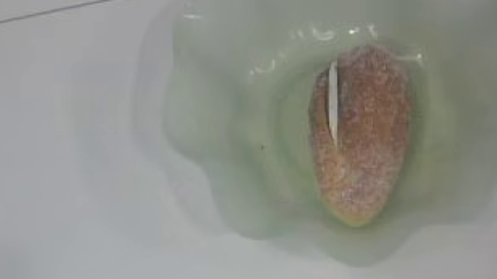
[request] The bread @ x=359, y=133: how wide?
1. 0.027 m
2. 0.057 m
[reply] 2.
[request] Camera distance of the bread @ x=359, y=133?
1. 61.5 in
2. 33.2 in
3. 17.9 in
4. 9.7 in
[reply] 3.
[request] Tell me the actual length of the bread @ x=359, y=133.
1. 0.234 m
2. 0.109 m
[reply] 2.
